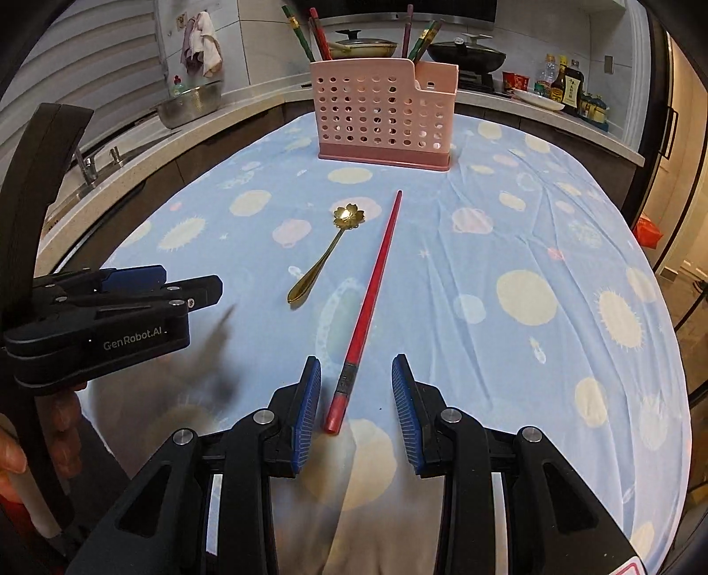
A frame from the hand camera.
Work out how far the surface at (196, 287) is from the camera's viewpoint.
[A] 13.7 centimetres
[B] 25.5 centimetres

A

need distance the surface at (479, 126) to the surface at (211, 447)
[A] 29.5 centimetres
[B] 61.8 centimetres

B

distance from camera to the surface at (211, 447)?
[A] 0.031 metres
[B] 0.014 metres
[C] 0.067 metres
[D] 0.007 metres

C

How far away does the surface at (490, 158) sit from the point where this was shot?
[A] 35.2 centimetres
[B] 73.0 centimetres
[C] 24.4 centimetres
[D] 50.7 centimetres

A

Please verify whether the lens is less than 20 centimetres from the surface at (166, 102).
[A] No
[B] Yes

A

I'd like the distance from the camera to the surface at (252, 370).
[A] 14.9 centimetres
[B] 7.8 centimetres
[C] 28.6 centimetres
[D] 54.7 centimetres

A

